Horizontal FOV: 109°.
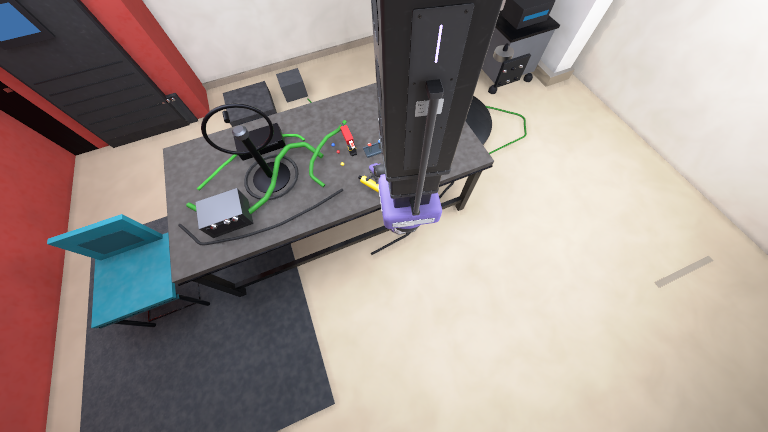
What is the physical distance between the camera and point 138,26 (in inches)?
94.43

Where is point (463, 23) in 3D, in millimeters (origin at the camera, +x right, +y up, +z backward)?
(100, 241, -346)

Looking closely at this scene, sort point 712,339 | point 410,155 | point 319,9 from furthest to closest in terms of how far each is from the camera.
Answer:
1. point 319,9
2. point 712,339
3. point 410,155

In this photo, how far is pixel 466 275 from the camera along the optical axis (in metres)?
2.390

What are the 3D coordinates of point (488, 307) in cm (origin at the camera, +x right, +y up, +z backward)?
(85.9, -75.2, -227.0)

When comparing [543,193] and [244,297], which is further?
[543,193]

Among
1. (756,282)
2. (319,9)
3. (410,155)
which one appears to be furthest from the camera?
(319,9)

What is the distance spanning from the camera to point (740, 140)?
229.2cm

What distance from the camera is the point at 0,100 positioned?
96.76 inches

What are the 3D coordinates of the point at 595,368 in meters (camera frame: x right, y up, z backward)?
(1.578, -1.138, -2.060)

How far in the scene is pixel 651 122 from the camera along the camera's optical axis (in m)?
2.837

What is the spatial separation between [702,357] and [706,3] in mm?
2760

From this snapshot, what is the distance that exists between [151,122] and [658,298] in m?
5.178

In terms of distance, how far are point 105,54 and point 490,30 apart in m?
3.502

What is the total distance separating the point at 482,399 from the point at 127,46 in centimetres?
418.2

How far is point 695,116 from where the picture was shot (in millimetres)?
2501

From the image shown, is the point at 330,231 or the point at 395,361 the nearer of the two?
the point at 395,361

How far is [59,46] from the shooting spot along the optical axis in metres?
2.265

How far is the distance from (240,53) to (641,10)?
166.02 inches

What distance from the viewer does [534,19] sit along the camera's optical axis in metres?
2.761

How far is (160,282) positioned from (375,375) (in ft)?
5.518

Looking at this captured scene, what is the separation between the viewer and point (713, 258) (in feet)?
7.836

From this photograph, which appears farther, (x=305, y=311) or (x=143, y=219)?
(x=143, y=219)
